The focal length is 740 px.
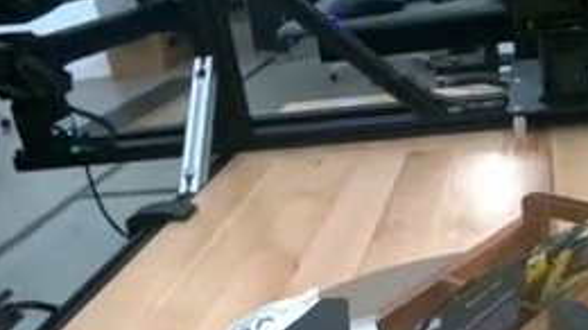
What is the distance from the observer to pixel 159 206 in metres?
0.682

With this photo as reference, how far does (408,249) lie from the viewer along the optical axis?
523mm

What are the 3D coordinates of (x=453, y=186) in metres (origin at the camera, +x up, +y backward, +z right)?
(-0.018, -0.615, 0.137)

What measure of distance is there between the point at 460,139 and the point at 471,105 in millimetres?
48

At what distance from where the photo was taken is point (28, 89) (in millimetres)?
872

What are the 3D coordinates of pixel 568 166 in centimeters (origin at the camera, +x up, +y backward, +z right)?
(-0.1, -60.9, 23.7)

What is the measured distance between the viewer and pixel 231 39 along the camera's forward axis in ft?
2.590

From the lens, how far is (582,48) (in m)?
0.686

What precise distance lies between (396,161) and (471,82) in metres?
0.253

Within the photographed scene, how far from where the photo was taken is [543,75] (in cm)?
71.7

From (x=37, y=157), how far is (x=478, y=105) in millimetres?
517

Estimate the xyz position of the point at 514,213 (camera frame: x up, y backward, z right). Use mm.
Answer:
(-37, -540, 168)

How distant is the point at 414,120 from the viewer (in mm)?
759

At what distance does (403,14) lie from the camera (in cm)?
111.8

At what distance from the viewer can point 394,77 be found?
0.749m
